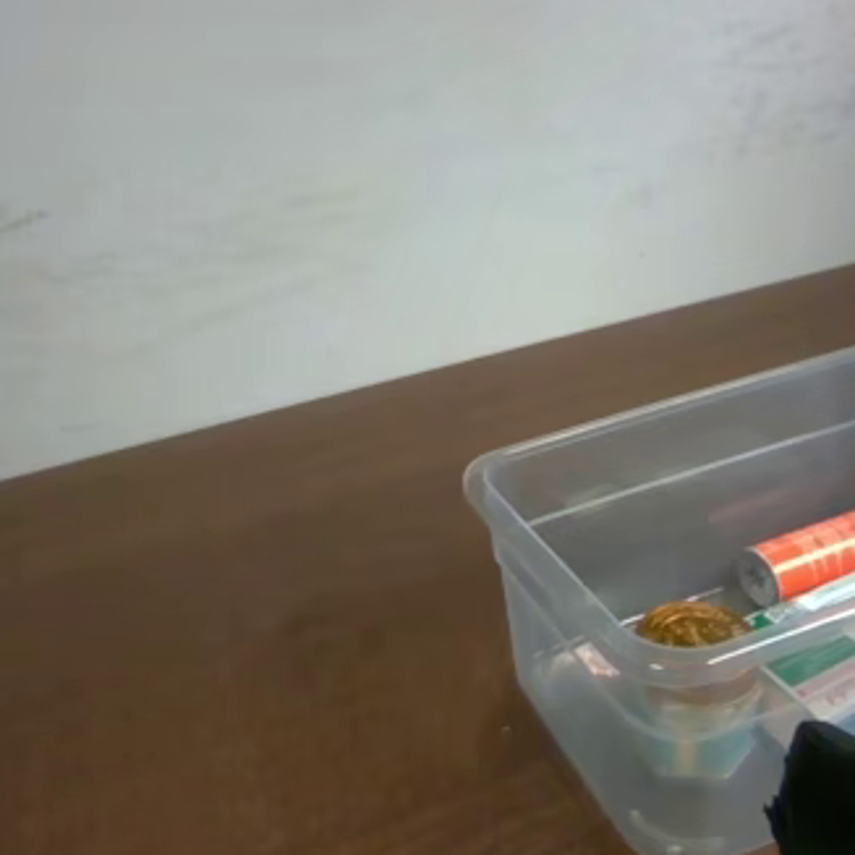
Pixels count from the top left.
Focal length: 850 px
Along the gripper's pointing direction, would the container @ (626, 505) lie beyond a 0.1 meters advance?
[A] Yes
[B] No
A
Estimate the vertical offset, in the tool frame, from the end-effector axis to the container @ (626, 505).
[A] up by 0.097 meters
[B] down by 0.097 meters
B
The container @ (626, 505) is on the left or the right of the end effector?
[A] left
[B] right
B
